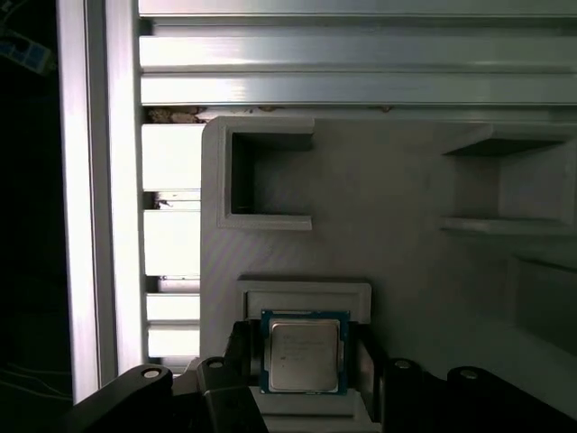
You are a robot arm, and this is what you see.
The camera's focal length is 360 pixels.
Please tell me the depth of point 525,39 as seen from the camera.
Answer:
16.4 centimetres
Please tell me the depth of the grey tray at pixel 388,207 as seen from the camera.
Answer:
16.1 centimetres
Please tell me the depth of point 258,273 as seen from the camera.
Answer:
16.2 centimetres
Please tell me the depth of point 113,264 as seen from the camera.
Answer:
17.1 centimetres
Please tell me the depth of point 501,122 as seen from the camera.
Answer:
16.8 centimetres
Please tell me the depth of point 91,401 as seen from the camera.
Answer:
8.5 centimetres
